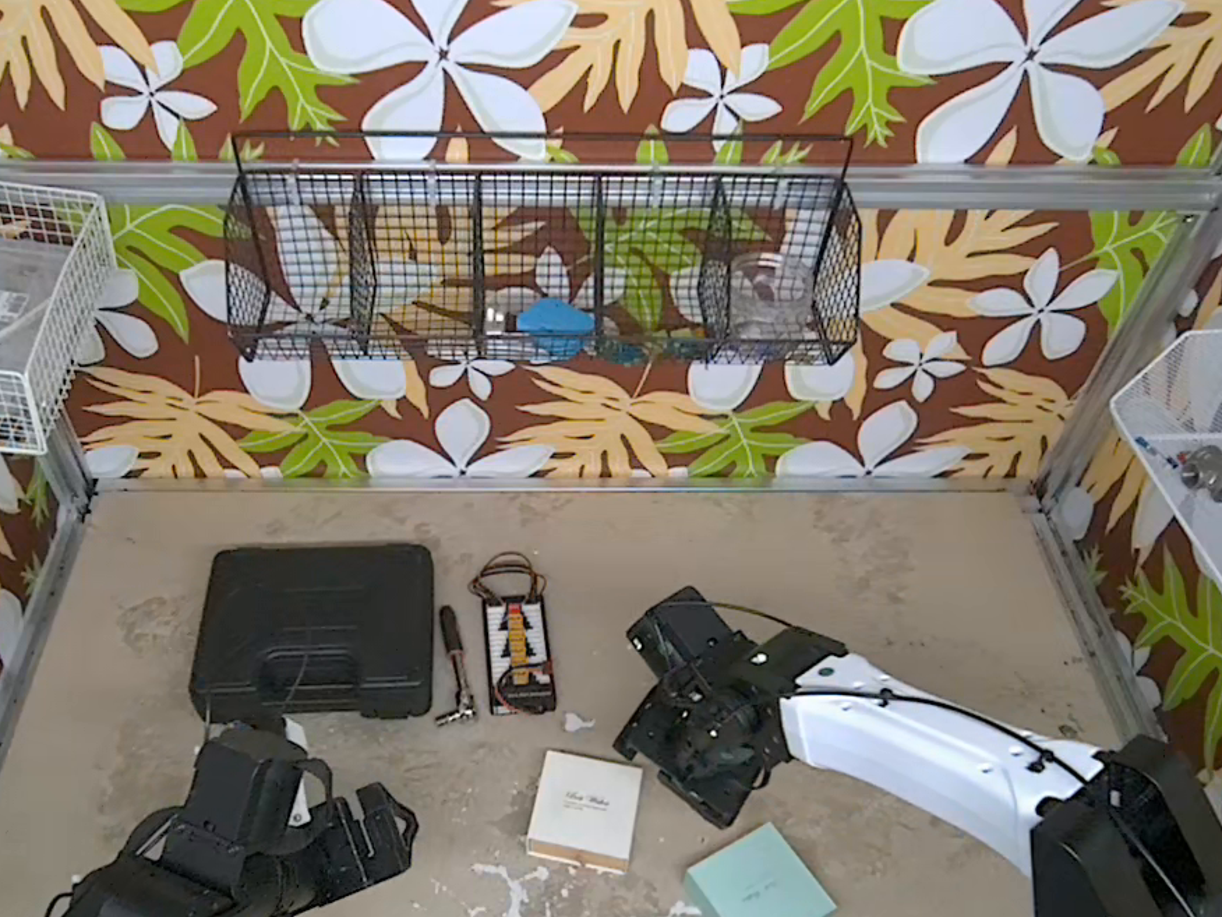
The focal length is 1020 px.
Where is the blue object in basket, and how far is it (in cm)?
(557, 324), 96.6 cm
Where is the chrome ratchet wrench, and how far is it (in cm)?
(452, 639), 107.9 cm
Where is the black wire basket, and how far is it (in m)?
(360, 250), 0.986 m
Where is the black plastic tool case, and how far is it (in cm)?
(297, 628), 103.3 cm
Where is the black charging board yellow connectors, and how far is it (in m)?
(521, 679), 1.040 m
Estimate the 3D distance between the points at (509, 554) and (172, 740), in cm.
40.6
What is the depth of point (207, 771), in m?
0.609
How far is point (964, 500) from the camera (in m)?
1.241
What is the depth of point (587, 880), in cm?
92.1
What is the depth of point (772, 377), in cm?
114.9
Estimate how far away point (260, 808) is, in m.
0.622
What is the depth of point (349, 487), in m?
1.273
